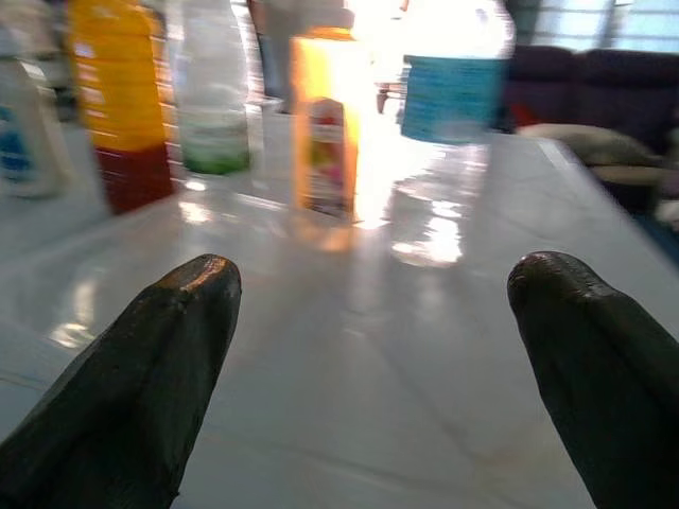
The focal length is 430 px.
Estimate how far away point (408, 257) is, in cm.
32.0
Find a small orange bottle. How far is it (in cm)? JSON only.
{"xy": [327, 123], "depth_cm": 30.0}
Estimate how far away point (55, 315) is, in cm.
23.9
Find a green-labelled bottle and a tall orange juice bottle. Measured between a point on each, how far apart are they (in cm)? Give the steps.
Green-labelled bottle: pixel (211, 102), depth ≈ 31.8 cm
Tall orange juice bottle: pixel (123, 95), depth ≈ 34.2 cm
Offset across the image ≈ 7.9 cm
Depth offset = 34.2 − 31.8 = 2.4 cm
Distance = √(offset across the image² + depth offset²) = √(7.9² + 2.4²) = 8.3 cm
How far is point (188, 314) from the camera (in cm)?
7.2
